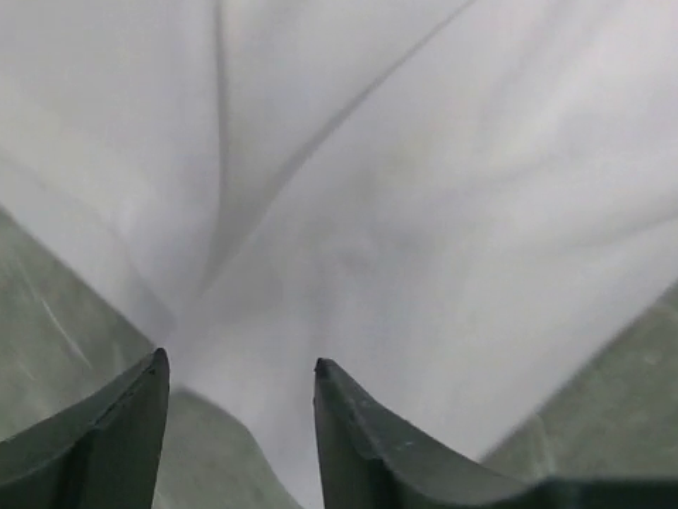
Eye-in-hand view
Prompt: Does the direction the gripper faces take it within 3.7 cm of the cloth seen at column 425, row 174? Reply YES or NO.
Response: NO

Prompt: With 15 cm more along my pointing direction, would I still be short of the cloth? Reply YES or NO.
Response: NO

